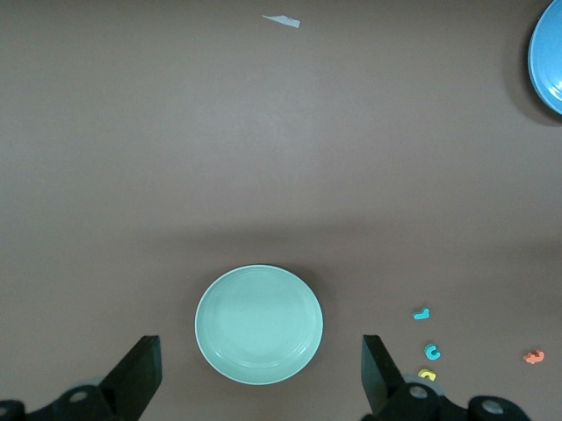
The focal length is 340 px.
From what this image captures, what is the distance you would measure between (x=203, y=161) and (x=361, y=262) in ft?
0.96

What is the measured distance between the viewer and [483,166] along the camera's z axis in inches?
20.72

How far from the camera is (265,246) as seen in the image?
0.53m

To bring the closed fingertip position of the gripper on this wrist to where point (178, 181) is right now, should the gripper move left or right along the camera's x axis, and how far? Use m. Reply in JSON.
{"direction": "left", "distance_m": 0.149}

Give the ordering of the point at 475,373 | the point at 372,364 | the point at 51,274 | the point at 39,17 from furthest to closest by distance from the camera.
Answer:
the point at 475,373
the point at 51,274
the point at 39,17
the point at 372,364

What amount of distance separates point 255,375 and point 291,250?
210mm

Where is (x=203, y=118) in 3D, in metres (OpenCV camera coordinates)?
(-0.119, -0.142, 0.503)

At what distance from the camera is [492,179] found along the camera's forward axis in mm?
530

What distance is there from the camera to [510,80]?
50.9 centimetres

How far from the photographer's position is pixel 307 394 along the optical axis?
57.3 centimetres

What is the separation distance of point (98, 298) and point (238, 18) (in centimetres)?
47.7

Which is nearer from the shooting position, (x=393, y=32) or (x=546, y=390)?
(x=393, y=32)

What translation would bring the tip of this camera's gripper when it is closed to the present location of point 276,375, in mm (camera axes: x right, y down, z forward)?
(-2, 195, 376)

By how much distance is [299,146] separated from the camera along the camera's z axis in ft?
1.68

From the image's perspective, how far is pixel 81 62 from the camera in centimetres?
48.5

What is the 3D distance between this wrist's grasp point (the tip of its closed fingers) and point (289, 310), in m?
0.39

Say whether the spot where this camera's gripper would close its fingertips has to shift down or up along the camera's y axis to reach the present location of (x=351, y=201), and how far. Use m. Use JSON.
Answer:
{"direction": "up", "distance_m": 0.083}

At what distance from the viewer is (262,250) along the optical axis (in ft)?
1.75

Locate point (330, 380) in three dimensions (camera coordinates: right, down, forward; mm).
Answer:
(79, 280, 571)

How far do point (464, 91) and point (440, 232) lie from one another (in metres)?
0.22

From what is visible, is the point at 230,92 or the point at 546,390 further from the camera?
the point at 546,390

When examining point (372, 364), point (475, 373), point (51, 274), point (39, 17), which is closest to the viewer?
point (372, 364)

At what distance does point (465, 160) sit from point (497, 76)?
13.0 centimetres

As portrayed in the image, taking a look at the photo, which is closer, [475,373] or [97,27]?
[97,27]

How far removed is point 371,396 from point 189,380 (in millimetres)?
512

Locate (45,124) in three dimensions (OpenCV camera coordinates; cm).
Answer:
(-35.1, -13.2, 49.7)

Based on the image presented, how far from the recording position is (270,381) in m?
0.54
